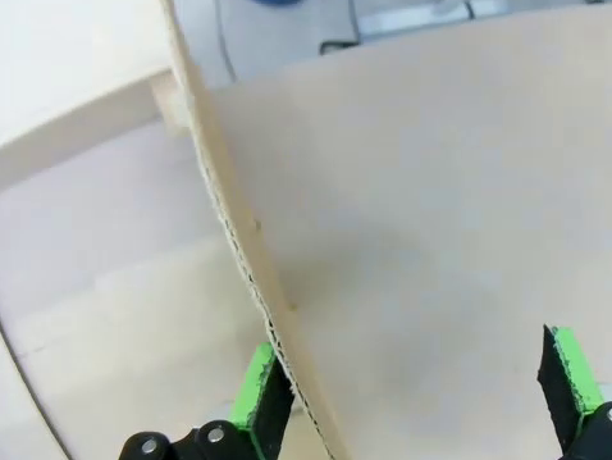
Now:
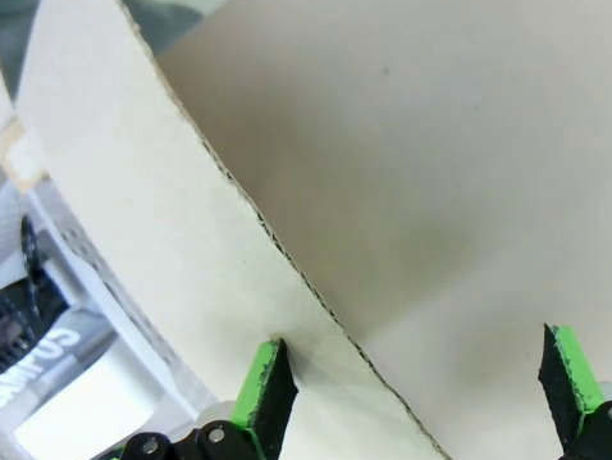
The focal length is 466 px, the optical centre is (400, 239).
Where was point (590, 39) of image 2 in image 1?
[585, 156]
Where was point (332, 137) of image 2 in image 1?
[397, 185]
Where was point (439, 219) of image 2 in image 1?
[462, 269]
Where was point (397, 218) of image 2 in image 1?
[432, 261]
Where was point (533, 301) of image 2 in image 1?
[515, 348]
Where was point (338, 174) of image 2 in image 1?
[395, 216]
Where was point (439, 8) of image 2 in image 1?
[493, 108]
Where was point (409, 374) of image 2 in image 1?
[411, 398]
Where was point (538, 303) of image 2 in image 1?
[519, 350]
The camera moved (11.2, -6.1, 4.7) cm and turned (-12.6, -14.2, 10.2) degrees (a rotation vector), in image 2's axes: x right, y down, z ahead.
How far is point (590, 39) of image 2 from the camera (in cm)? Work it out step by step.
Same point in image 1: (585, 156)
Lens distortion: too large to triangulate
Depth ~ 28.1 cm
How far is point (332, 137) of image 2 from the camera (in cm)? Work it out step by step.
Same point in image 1: (397, 185)
Lens distortion: small
With the camera's turn undone = (397, 185) rotated by (12.6, 14.2, -10.2) degrees = (497, 64)
Shift in x = 497 - 332 = 165 px
Pixels from centre = 497 - 400 = 97 px
Depth = (focal length * move right - pixels from centre * move ahead) / shift = (466 * 11.2 - 97 * 4.7) / 165 = (5219.2 - 455.9) / 165 = 4763.3 / 165 = 28.9 cm
